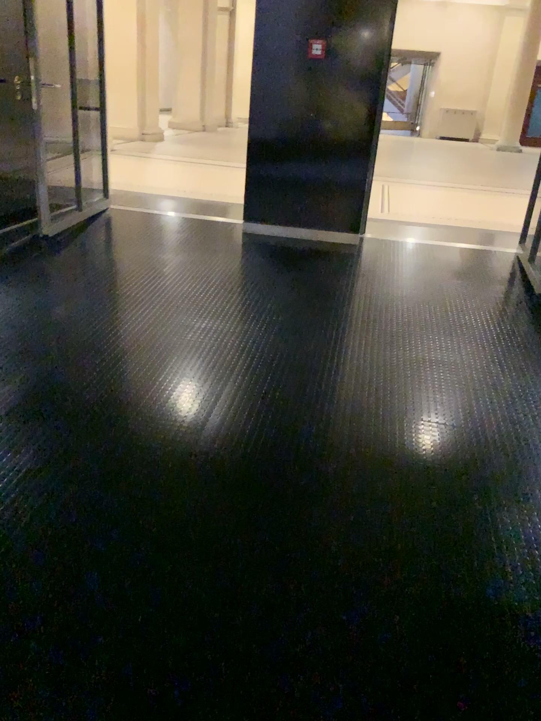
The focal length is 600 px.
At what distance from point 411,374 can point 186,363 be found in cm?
116

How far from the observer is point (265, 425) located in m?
2.62

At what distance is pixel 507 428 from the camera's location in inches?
106

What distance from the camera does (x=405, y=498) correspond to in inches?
87.2

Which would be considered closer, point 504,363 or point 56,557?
point 56,557

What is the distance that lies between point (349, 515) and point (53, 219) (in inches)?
140

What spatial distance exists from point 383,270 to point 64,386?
2644 mm

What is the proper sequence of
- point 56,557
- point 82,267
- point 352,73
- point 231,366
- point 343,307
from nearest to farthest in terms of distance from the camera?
point 56,557 < point 231,366 < point 343,307 < point 82,267 < point 352,73

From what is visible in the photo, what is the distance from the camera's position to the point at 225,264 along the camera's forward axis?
14.5 ft

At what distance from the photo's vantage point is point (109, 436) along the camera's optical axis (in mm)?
2455

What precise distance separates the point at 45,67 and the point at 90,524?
3409 millimetres

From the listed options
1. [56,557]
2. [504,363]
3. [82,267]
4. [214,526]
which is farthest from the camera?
[82,267]

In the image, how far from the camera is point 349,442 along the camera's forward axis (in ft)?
8.31

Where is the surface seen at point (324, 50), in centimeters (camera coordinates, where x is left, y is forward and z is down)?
(-42, 462, -233)

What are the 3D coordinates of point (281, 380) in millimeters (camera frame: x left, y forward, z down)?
(-61, 2961, 136)

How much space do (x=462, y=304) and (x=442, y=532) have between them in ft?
7.45

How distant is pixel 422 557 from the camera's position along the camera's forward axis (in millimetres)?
1940

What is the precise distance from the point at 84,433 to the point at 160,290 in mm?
1621

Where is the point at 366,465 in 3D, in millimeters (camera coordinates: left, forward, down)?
(-388, 2398, 449)

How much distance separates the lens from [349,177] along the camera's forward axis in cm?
483

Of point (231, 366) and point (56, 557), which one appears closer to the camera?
point (56, 557)

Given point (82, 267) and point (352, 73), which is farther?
point (352, 73)

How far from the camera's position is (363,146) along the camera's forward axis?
4797mm
